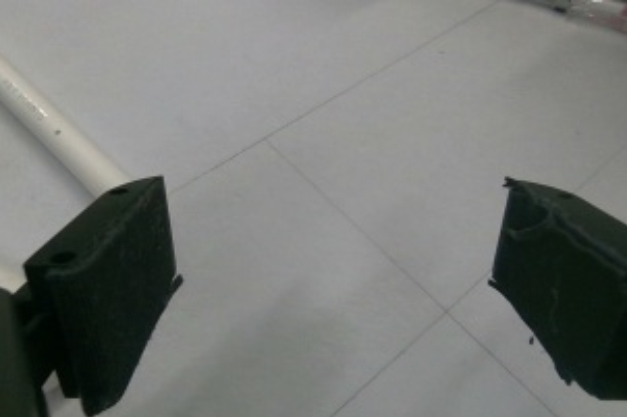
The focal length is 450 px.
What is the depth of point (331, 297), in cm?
14.1
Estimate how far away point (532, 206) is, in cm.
9.2
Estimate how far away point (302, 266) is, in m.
0.147
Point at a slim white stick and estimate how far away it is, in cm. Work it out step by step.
Pixel: (77, 152)
Endpoints: (14, 116), (38, 92)
Size in the image = sqrt((38 - 14)**2 + (116 - 92)**2) = 34 px
Actual size ~ 1.2 cm
Distance from the camera = focal length * actual size / size in the image = 450 * 1.2 / 34 = 15.9 cm
